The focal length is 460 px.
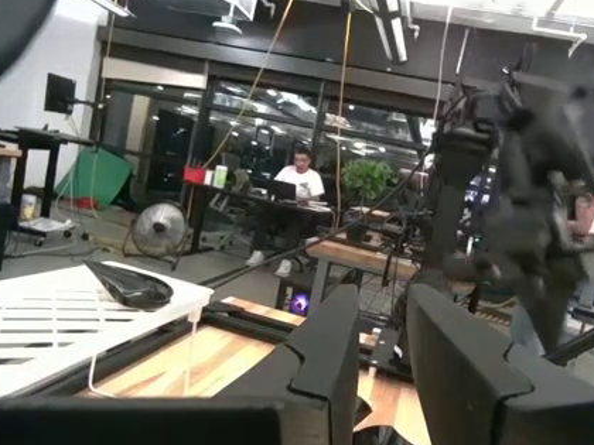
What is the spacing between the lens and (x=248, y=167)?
4.702 metres

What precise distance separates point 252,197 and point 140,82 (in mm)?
1872

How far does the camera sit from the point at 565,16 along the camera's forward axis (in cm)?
354.9

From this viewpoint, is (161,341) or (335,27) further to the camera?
(335,27)

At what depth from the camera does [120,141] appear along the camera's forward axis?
5.031 metres

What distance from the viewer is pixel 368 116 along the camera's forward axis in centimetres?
434.0

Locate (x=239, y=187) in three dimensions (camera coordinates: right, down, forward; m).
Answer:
(-0.521, -0.329, 4.369)

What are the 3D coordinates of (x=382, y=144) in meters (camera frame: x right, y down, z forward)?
(0.821, -0.739, 4.309)

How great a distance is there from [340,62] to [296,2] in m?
0.756

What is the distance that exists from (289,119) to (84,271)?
4.204m

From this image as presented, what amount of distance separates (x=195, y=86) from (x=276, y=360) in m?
5.075

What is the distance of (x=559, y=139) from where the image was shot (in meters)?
0.378

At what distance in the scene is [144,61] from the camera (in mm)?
4960

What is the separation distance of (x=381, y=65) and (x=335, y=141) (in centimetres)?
82.9

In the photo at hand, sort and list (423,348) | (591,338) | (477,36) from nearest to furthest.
(423,348)
(591,338)
(477,36)

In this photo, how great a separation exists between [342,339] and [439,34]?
4601 millimetres

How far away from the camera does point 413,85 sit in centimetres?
420.1

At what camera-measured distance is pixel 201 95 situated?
4816 millimetres

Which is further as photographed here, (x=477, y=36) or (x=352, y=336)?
(x=477, y=36)

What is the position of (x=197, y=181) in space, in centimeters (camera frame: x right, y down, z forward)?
(-93.8, -39.1, 451.0)

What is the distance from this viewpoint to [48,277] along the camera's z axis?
0.480 meters

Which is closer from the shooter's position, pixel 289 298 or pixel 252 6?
pixel 289 298

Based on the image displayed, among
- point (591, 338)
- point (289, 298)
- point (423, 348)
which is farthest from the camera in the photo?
point (289, 298)
